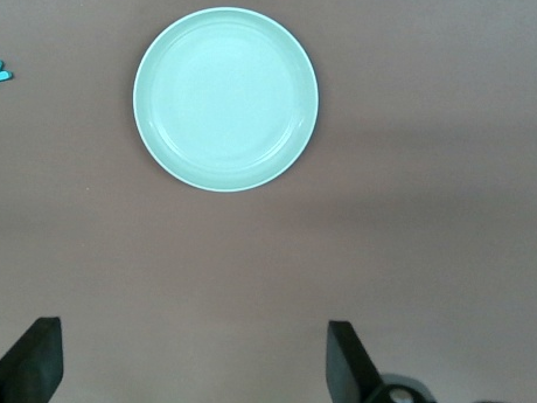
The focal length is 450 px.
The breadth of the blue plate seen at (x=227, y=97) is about 7.7 in.
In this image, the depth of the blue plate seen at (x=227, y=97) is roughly 19.7 in.
